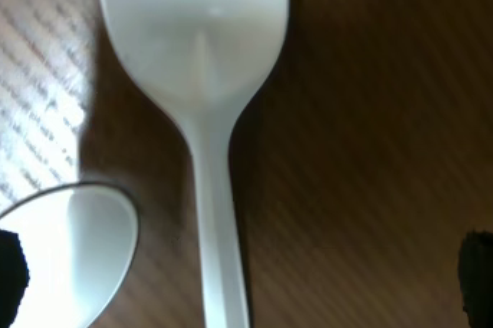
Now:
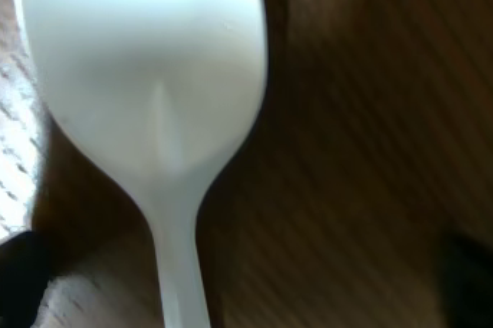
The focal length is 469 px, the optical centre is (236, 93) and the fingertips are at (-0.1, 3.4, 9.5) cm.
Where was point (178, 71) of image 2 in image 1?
[218, 17]
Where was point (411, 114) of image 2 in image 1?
[402, 61]
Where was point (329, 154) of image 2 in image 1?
[337, 94]
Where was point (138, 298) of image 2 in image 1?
[176, 221]
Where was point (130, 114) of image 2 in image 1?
[176, 55]
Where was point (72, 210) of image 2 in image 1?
[123, 143]
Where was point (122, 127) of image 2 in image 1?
[170, 65]
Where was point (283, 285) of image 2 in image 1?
[299, 209]
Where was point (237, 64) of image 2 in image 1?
[265, 12]
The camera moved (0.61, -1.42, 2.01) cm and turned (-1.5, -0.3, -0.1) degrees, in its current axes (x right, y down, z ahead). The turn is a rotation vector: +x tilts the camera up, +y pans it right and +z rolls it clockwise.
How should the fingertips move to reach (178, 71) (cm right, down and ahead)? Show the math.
In image 1: (218, 17)
Lens distortion: small
With the camera's turn undone = (218, 17) rotated by (1.5, 0.3, 0.1) degrees = (221, 4)
Parallax in y = 4 - 71 = -67 px
Pixels from centre = 4 - 93 = -89 px
Depth = (focal length * move down - pixels from centre * move ahead) / parallax = (469 * (-1.42) - (-89) * 2.01) / (-67) = (-665.98 - (-178.89)) / (-67) = -487.09 / (-67) = 7.3 cm
Right of the camera = (x - centre x) * depth / focal length = (178 - 236) * 7.3 / 469 = -0.9 cm
Down from the camera = (y - centre y) * depth / focal length = (71 - 93) * 7.3 / 469 = -0.3 cm
From the fingertips = (right, down, depth) - fingertips = (-0.9, -0.3, 7.3) - (-0.1, 3.4, 9.5) = (-0.8, -3.7, -2.2) cm
Between the fingers? no
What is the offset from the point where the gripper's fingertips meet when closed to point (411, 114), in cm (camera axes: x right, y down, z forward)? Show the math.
In image 1: (402, 61)
Lens distortion: small
With the camera's turn undone = (402, 61) rotated by (1.5, 0.3, 0.1) degrees = (405, 49)
Parallax in y = 49 - 114 = -65 px
Pixels from centre = 49 - 93 = -44 px
Depth = (focal length * move down - pixels from centre * move ahead) / parallax = (469 * (-1.42) - (-44) * 2.01) / (-65) = (-665.98 - (-88.44)) / (-65) = -577.54 / (-65) = 8.9 cm
Right of the camera = (x - centre x) * depth / focal length = (411 - 236) * 8.9 / 469 = 3.3 cm
Down from the camera = (y - centre y) * depth / focal length = (114 - 93) * 8.9 / 469 = 0.4 cm
From the fingertips = (right, down, depth) - fingertips = (3.3, 0.4, 8.9) - (-0.1, 3.4, 9.5) = (3.4, -3.0, -0.6) cm
Between the fingers? no
